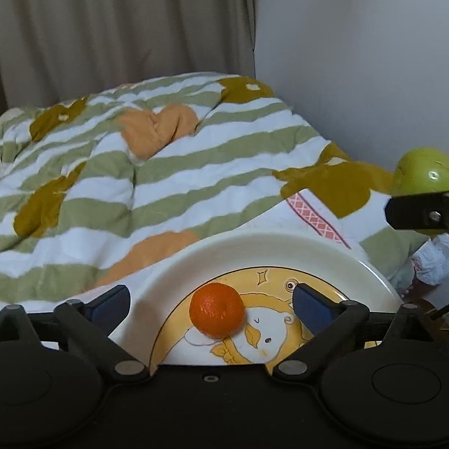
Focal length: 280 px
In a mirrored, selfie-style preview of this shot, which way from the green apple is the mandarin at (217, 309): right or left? Right.
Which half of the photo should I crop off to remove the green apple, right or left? Right.
